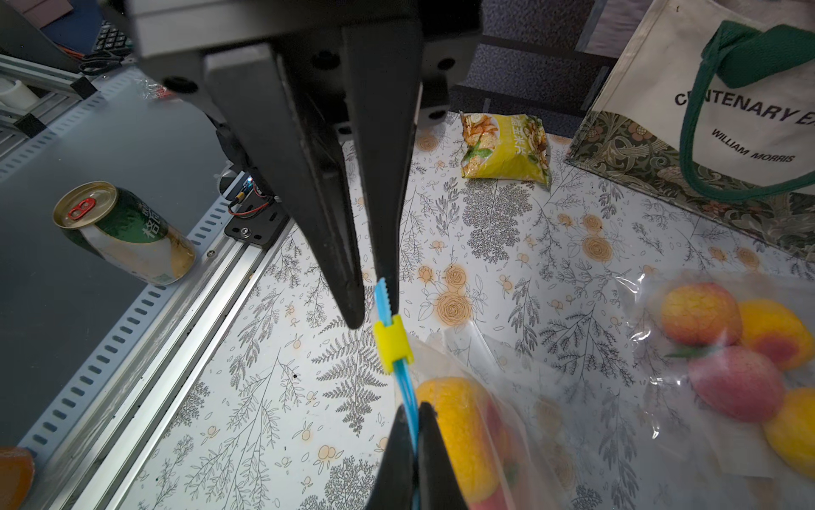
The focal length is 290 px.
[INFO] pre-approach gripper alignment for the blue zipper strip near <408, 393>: 0.2 cm left, 1.4 cm up
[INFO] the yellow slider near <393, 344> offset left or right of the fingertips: 0.6 cm left
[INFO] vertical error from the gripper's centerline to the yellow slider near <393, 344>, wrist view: 2.5 cm up
